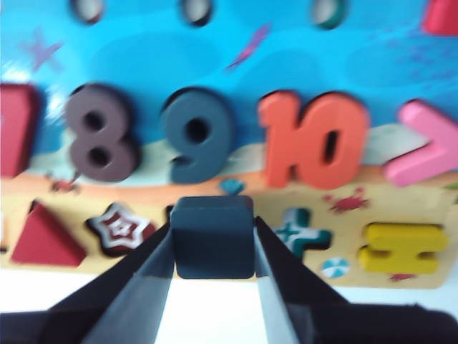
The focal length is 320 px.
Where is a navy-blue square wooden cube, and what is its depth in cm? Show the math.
Position in the image: (212, 227)
Edges: (211, 197), (213, 278)
Span in pixels = √((213 − 211)² + (278 − 197)²) = 81 px
Actual span ≈ 3.0 cm
Distance from the camera = focal length × actual span ÷ span in pixels = 320 × 3.0 ÷ 81 = 11.9 cm
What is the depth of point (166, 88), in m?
0.131
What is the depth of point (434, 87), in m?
0.125
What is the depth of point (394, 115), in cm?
13.1
